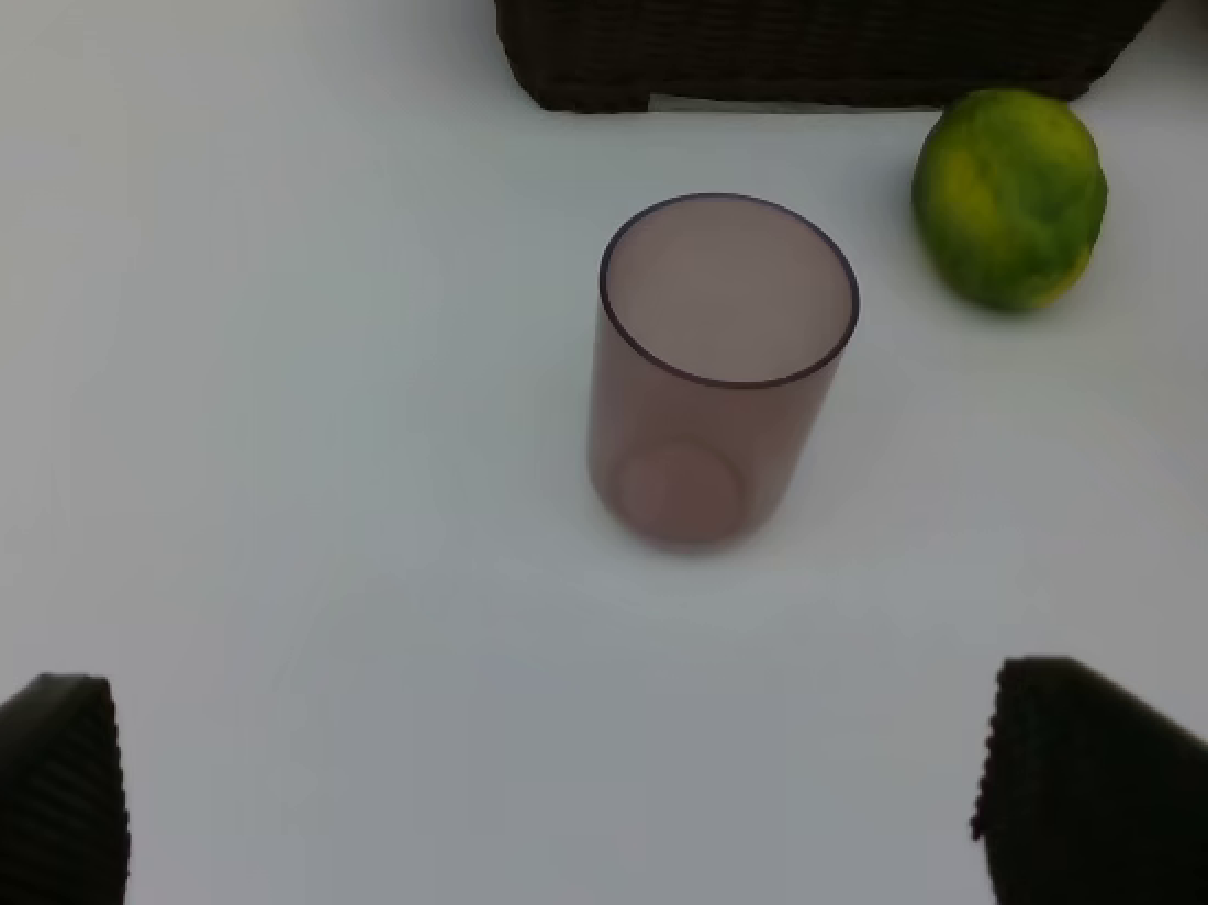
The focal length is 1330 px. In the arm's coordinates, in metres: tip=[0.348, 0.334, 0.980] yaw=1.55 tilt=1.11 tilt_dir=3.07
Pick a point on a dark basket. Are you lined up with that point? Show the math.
Dark basket: pixel (789, 29)
Going straight down, the gripper lands: below the image
Error right in the image ≈ 0.116 m
Error up in the image ≈ 0.355 m
Image right, in the arm's axes = (cos(yaw), sin(yaw)) = (cos(1.55), sin(1.55)) = (0.021, 1.000)
Image up, in the arm's axes = (-sin(yaw), cos(yaw)) = (-1.000, 0.021)
Move = error right × image right + error up × image up = 0.116 × (0.021, 1.000) + 0.355 × (-1.000, 0.021) = (-0.353, 0.123) m
New position = tip + move = (0.348, 0.334) + (-0.353, 0.123) = (-0.005, 0.457) m
Length of the move = √((-0.353)² + 0.123²) = 0.374 m
Lined up (within 0.02 m)? 0.374 ≥ 0.02, so no
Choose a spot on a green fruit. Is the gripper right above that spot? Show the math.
Green fruit: pixel (1011, 198)
Going straight down, the gripper lands: below the image
Error right in the image ≈ 0.175 m
Error up in the image ≈ 0.266 m
Image right, in the arm's axes = (cos(yaw), sin(yaw)) = (cos(1.55), sin(1.55)) = (0.021, 1.000)
Image up, in the arm's axes = (-sin(yaw), cos(yaw)) = (-1.000, 0.021)
Move = error right × image right + error up × image up = 0.175 × (0.021, 1.000) + 0.266 × (-1.000, 0.021) = (-0.262, 0.181) m
New position = tip + move = (0.348, 0.334) + (-0.262, 0.181) = (0.086, 0.515) m
Length of the move = √((-0.262)² + 0.181²) = 0.318 m
Lined up (within 0.02 m)? 0.318 ≥ 0.02, so no
